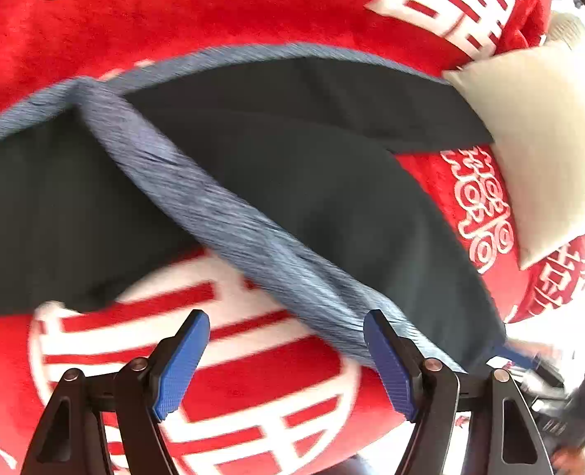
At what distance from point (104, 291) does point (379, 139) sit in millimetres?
312

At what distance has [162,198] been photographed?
0.521ft

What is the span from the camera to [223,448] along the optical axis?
16.7 cm

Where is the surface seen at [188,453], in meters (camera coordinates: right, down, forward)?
(-0.095, 0.198, 0.156)

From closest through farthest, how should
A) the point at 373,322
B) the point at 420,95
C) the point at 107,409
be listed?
the point at 107,409
the point at 373,322
the point at 420,95

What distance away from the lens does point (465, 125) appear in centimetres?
33.7

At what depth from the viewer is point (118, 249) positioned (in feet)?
0.56

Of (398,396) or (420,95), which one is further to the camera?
(420,95)

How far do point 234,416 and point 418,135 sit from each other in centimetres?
37.8

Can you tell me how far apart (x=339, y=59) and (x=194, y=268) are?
30.3 cm

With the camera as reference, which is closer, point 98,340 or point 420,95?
point 98,340

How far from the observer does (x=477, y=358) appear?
209 mm

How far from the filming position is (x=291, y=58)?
0.25 meters

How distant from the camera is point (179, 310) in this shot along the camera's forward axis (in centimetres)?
17.9

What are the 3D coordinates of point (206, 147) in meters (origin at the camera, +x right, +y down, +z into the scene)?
(-0.065, -0.068, 0.176)

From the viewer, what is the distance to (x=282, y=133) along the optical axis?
0.629 ft

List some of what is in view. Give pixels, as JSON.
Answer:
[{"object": "blue-grey patterned side band", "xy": [217, 211]}, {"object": "cream pillow", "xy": [531, 137]}, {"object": "red blanket", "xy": [200, 17]}]

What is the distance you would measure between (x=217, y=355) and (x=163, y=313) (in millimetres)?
54
